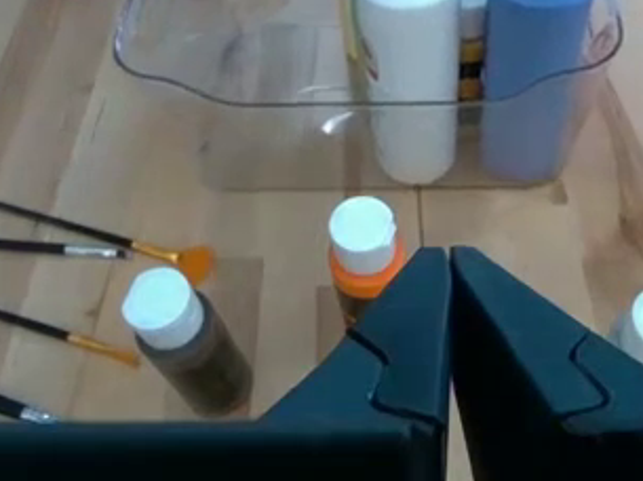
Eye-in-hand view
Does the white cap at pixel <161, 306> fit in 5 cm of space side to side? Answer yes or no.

Yes.

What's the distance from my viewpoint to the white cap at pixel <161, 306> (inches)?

Approximately 10.3 in.

